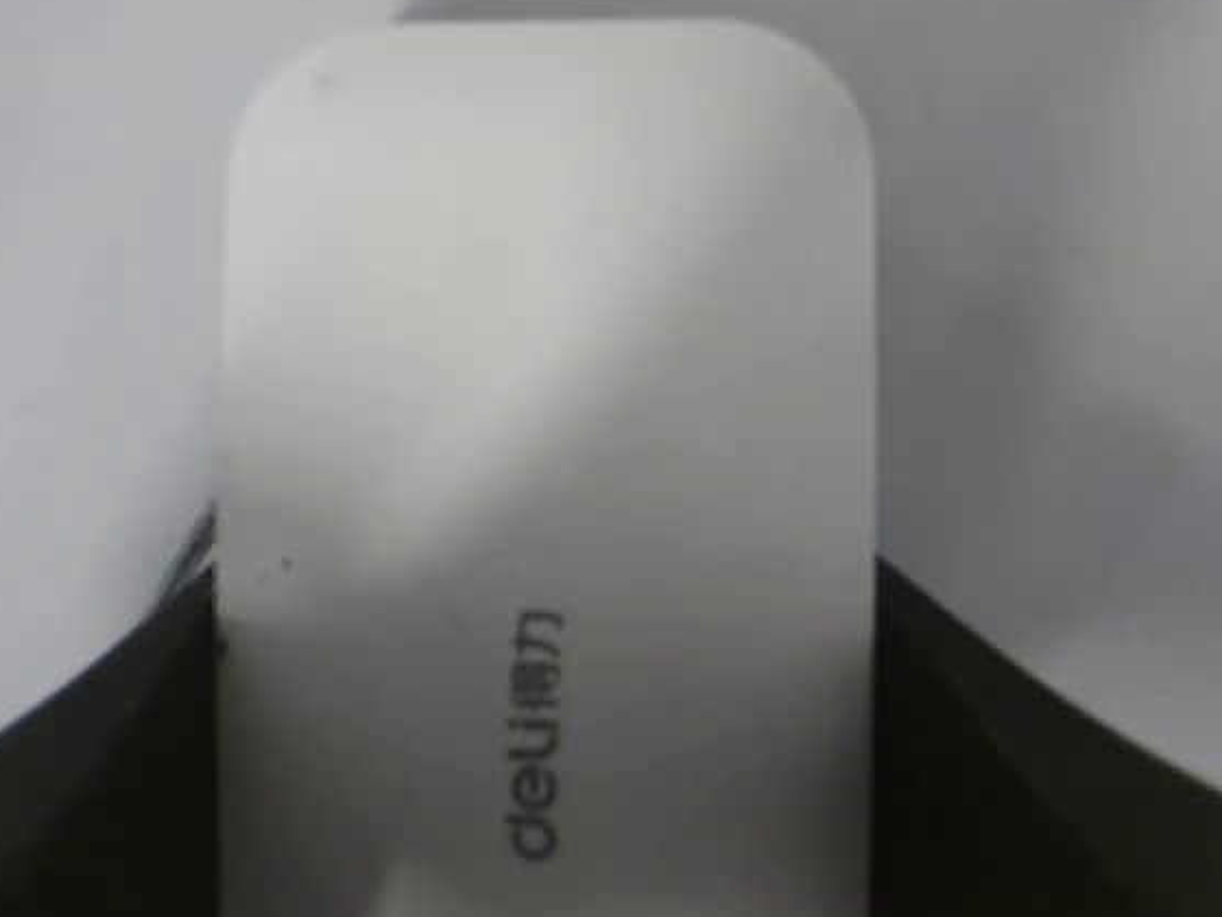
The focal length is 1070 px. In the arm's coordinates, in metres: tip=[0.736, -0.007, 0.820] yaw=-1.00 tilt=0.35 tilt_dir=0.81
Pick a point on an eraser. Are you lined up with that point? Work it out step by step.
Eraser: pixel (544, 463)
Where the gripper would land: (537, 623)
Error right in the image ≈ 0.002 m
Error up in the image ≈ 0.022 m
Image right, in the arm's axes = (cos(yaw), sin(yaw)) = (cos(-1.00), sin(-1.00)) = (0.540, -0.841)
Image up, in the arm's axes = (-sin(yaw), cos(yaw)) = (0.841, 0.540)
Move = error right × image right + error up × image up = 0.002 × (0.540, -0.841) + 0.022 × (0.841, 0.540) = (0.020, 0.010) m
Goal = tip + move = (0.736, -0.007) + (0.020, 0.010) = (0.756, 0.003) m
Distance to move = √(0.020² + 0.010²) = 0.022 m
Lined up (within 0.02 m)? 0.022 ≥ 0.02, so no
